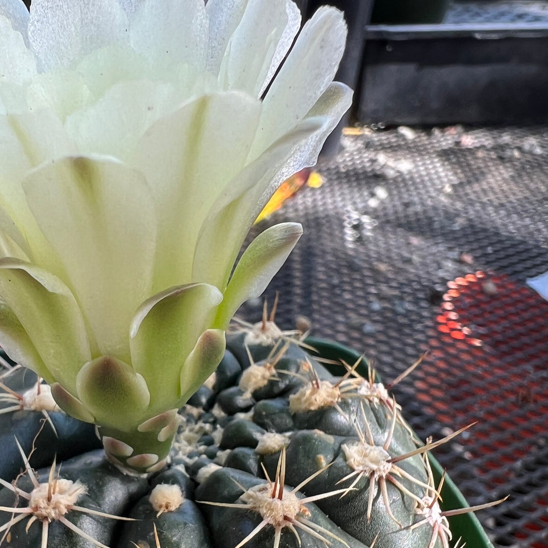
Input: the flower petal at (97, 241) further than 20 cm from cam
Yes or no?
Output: No.
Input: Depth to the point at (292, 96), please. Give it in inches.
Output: That's 4.9 in.
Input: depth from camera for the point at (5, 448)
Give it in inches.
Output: 6.6 in, roughly.
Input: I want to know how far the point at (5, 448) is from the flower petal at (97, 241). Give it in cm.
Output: About 5.3 cm, straight-line.
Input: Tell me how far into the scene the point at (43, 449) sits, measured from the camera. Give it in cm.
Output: The depth is 16.7 cm.
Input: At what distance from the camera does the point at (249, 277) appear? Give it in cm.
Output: Depth: 13.8 cm.
